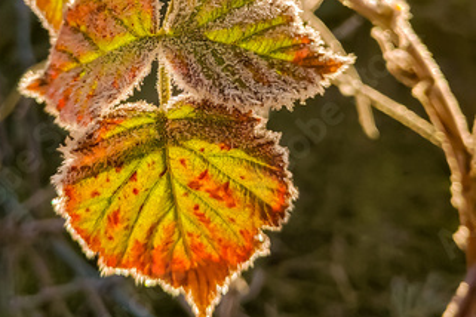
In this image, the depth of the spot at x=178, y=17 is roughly 9 in.
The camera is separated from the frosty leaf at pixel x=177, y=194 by 9 in.
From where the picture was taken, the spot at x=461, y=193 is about 10 in away.
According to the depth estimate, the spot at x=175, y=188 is 9 in from the camera.
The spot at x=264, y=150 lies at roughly 9 in from the camera.
